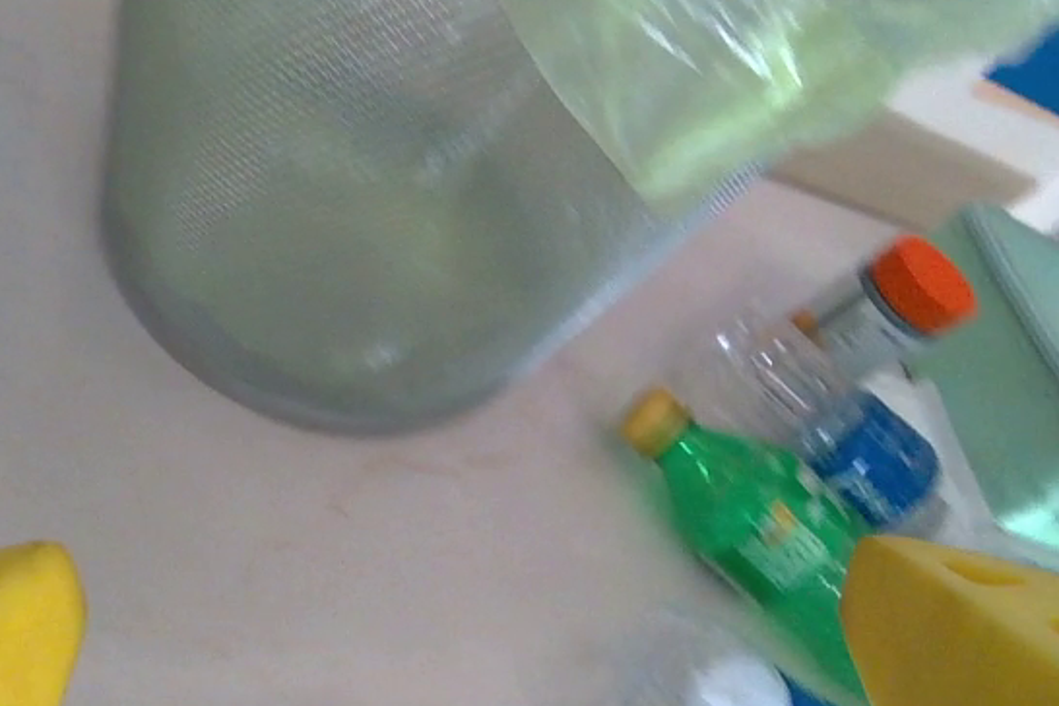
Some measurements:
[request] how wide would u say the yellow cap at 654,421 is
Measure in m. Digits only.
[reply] 0.029
